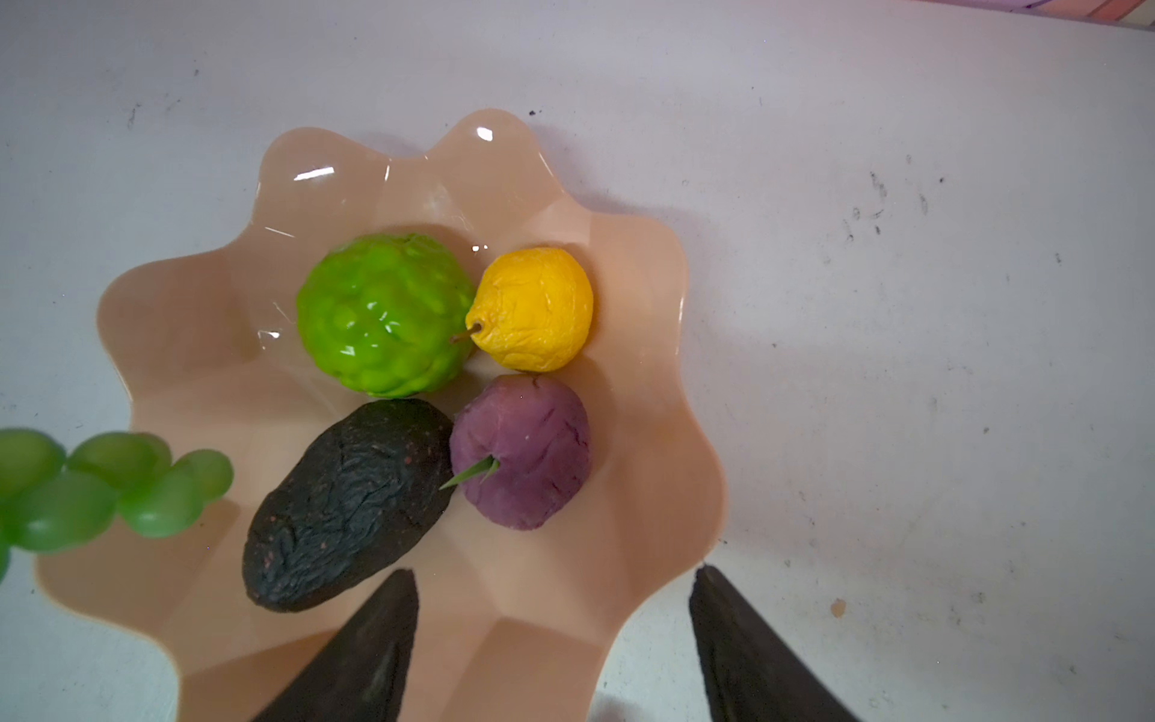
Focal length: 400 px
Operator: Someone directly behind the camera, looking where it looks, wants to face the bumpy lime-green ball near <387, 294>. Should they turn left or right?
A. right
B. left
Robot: B. left
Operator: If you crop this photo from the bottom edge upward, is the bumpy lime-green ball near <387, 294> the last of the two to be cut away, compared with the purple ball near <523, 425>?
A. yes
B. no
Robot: A. yes
